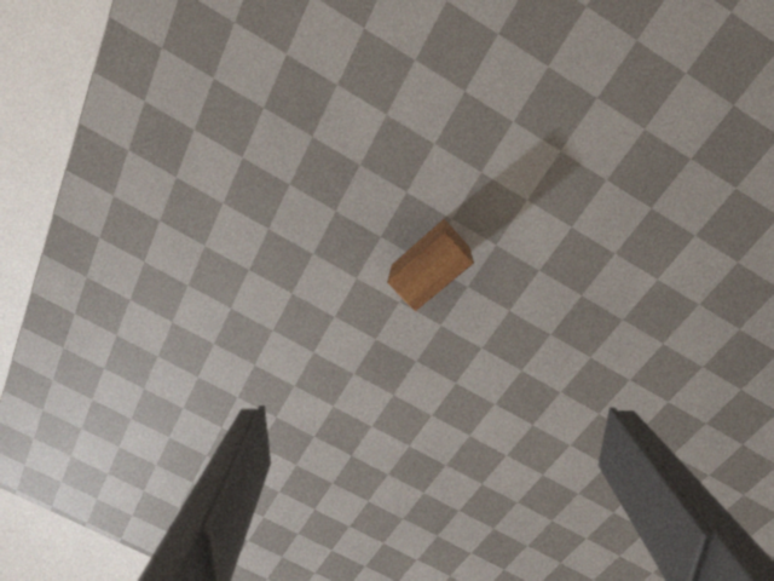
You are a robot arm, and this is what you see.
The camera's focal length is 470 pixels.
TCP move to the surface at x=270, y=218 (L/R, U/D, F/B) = 0.083 m to the left, 0.007 m up and 0.196 m forward
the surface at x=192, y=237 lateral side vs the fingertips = left
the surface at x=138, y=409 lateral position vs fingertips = 0.196 m to the left
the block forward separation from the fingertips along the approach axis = 0.155 m
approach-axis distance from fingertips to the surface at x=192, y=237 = 0.200 m
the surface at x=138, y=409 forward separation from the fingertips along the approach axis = 0.205 m
